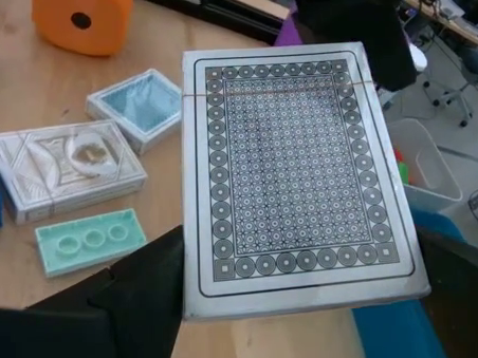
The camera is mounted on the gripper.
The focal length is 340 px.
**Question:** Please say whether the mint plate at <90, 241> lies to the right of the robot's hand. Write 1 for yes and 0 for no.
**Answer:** 0

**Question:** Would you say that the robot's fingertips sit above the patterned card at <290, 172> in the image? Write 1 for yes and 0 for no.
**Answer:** 0.

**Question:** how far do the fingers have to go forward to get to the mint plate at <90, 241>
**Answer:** Close to 0.102 metres.

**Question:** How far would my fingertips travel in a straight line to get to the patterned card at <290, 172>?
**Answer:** 0.021 metres in a straight line.

